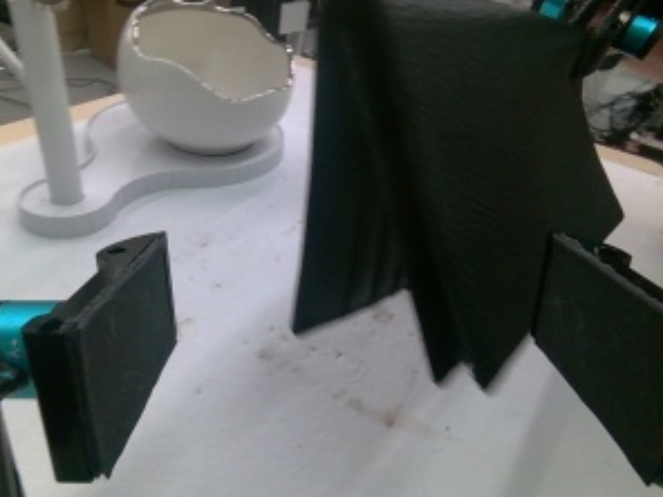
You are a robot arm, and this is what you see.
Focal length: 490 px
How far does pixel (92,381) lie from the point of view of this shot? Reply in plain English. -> The range from the camera to pixel (92,381) is 6.9 cm.
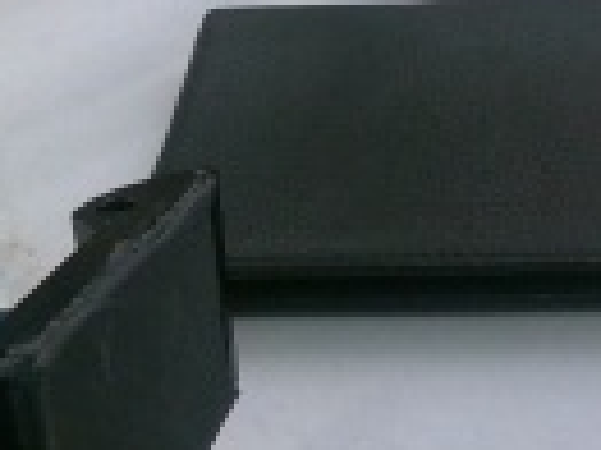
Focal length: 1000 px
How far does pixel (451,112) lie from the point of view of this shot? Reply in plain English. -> The range from the camera to pixel (451,112) is 22.4 cm.
